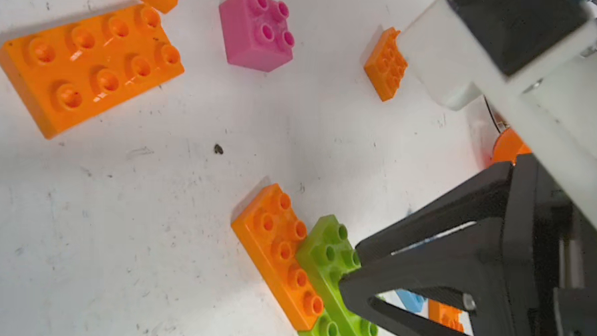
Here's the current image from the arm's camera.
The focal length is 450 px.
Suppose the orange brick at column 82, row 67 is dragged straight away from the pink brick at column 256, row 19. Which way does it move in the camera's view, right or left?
left

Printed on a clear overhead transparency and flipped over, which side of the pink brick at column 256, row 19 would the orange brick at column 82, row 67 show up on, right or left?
right

